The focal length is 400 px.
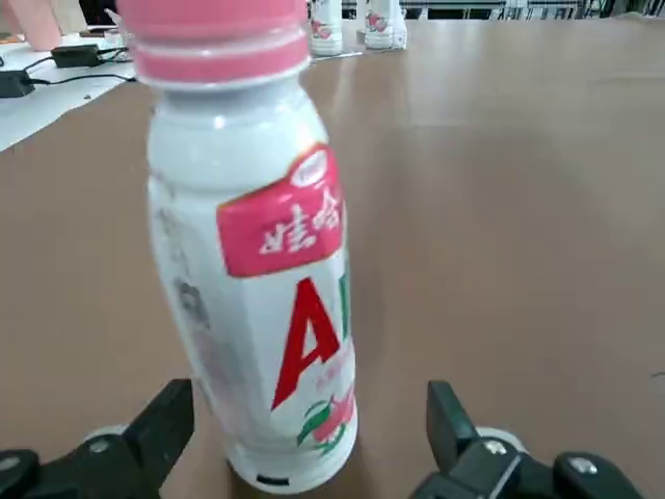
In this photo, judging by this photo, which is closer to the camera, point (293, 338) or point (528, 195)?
point (293, 338)

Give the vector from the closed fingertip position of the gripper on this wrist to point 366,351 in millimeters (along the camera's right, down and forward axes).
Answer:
(28, 9, 92)

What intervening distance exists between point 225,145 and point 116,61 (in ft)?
3.16

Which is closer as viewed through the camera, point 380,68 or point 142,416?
point 142,416

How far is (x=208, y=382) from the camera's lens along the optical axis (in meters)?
0.14

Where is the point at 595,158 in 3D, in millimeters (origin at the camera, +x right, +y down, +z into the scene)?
(288, -106, 440)

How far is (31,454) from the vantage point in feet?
0.31

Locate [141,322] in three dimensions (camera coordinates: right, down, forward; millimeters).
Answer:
(-130, 46, 272)

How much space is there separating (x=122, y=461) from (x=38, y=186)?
1.451 ft

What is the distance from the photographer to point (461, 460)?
9.2 centimetres

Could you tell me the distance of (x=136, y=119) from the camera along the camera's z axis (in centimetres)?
57.4

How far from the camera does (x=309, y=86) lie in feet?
2.18

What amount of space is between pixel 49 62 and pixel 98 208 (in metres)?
0.72

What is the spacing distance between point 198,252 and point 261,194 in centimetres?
2.2

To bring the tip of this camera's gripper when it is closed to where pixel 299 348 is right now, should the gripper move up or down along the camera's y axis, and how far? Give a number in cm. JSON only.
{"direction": "up", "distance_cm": 2.3}

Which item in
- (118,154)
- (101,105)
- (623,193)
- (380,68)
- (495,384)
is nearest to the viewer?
(495,384)

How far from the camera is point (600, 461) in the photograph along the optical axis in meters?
0.09

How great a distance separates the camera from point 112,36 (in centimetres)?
101.5

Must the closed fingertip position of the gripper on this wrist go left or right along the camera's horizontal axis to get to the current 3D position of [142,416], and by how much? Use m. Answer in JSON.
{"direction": "left", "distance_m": 0.046}

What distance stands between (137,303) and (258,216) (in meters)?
0.23

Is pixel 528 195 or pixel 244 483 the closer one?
pixel 244 483

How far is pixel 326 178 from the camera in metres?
0.10

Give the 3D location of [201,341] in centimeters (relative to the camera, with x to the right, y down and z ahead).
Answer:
(-3.9, 2.6, 11.9)

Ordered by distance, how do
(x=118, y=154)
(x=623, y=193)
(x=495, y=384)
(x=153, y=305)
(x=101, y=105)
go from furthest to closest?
1. (x=101, y=105)
2. (x=118, y=154)
3. (x=623, y=193)
4. (x=153, y=305)
5. (x=495, y=384)

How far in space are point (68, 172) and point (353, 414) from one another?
0.44 m

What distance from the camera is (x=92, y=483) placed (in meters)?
0.08

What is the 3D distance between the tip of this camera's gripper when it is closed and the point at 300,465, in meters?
0.03
